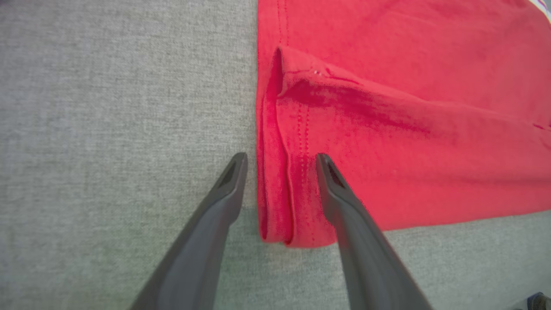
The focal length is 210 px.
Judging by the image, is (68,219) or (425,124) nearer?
(68,219)

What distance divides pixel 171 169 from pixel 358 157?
9.5 cm

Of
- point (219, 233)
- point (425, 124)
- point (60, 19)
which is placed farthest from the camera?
point (425, 124)

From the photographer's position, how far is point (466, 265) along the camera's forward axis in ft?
0.42

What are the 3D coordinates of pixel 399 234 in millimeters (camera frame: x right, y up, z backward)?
(72, -50, -119)

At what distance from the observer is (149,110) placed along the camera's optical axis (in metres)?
0.10

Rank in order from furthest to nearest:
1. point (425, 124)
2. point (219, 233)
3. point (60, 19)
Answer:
point (425, 124) > point (60, 19) > point (219, 233)

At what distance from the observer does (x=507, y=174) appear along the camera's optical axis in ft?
0.45

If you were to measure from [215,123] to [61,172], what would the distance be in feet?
0.22

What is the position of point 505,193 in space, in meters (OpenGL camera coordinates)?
(0.164, -0.032, -0.142)

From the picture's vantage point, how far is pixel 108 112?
0.297ft

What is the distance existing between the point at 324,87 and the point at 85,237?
0.12 m

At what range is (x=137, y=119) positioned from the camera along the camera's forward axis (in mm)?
93

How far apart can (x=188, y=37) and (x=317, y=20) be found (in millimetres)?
77

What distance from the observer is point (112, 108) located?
0.09 meters

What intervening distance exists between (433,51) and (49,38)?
0.23 meters

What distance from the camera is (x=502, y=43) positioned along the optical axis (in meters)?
0.16

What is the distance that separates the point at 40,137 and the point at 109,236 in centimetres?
5.1

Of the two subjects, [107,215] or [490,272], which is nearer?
[107,215]

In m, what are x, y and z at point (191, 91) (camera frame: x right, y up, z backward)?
(-0.040, 0.028, -0.101)

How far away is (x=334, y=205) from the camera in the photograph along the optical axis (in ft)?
0.26

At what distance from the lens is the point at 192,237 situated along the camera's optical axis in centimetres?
6.4

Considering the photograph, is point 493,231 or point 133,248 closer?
point 133,248
